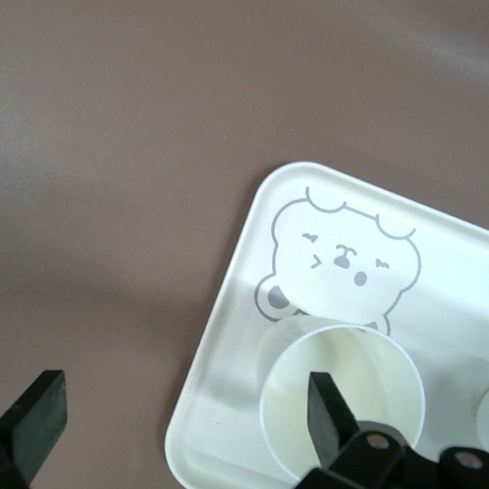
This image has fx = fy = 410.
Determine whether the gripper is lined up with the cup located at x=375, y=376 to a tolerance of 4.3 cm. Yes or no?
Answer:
No
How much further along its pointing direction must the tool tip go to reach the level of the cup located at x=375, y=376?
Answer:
5.9 cm
